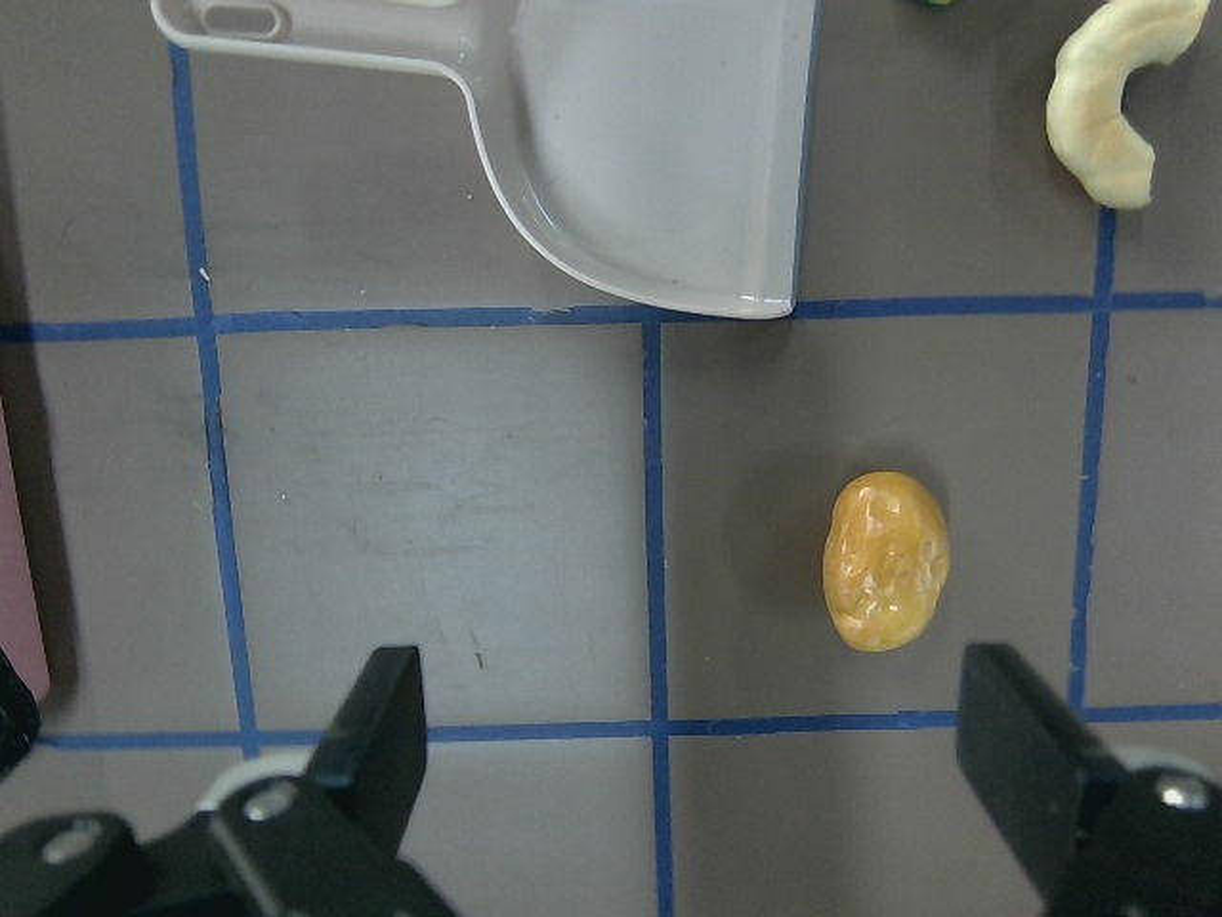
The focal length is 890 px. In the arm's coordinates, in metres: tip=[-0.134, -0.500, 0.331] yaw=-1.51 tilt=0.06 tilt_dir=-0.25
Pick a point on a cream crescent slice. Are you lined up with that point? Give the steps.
Cream crescent slice: at (1127, 37)
Spot straight below the gripper: (650, 437)
Gap right in the picture ≈ 0.227 m
Gap up in the picture ≈ 0.194 m
Picture right, in the arm's axes = (cos(yaw), sin(yaw)) = (cos(-1.51), sin(-1.51)) = (0.061, -0.998)
Picture up, in the arm's axes = (-sin(yaw), cos(yaw)) = (0.998, 0.061)
Move = gap right × picture right + gap up × picture up = 0.227 × (0.061, -0.998) + 0.194 × (0.998, 0.061) = (0.207, -0.215) m
New position = tip + move = (-0.134, -0.500) + (0.207, -0.215) = (0.073, -0.715) m
Distance to move = √(0.207² + (-0.215)²) = 0.298 m
Lined up (within 0.02 m)? 0.298 ≥ 0.02, so no
